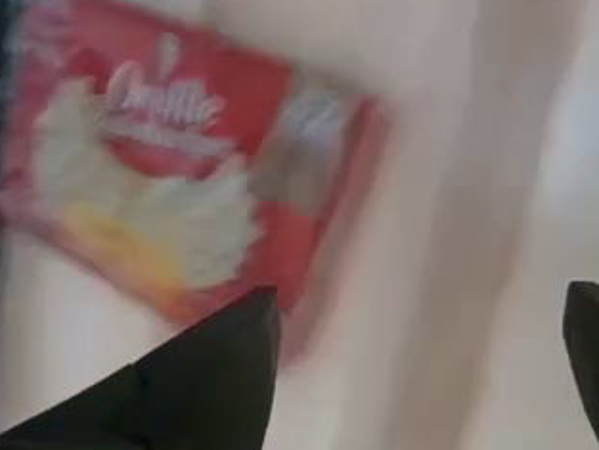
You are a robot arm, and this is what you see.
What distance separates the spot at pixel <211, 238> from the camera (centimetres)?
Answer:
20.2 centimetres from the camera.
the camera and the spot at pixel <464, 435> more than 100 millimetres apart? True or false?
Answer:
True.
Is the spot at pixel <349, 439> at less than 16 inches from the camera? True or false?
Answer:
True.
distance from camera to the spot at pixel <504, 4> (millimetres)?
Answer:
Depth: 164 millimetres.
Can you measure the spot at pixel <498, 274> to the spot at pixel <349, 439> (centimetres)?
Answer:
My estimate is 7.4 centimetres.
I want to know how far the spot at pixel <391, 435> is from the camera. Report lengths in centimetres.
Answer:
It's 19.3 centimetres away.
